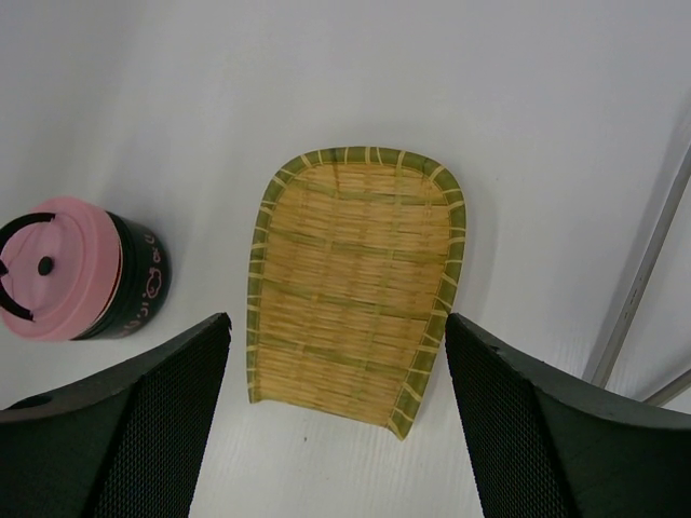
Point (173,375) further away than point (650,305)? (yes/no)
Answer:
no
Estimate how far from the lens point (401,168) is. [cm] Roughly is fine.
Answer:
33
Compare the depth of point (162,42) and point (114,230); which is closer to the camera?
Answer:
point (114,230)
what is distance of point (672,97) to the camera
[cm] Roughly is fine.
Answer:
31
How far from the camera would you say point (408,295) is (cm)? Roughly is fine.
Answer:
32
